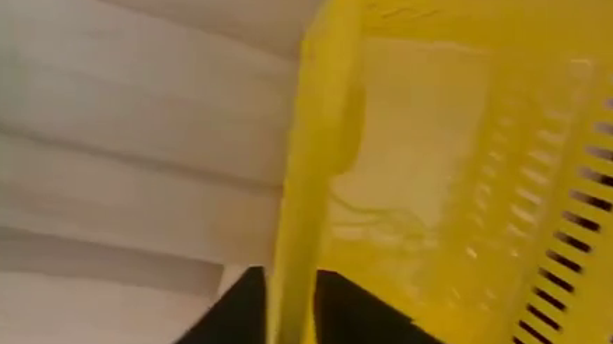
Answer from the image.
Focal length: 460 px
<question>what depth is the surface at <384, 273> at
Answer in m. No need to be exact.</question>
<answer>0.16</answer>
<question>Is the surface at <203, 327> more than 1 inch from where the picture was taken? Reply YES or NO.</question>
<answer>YES.</answer>
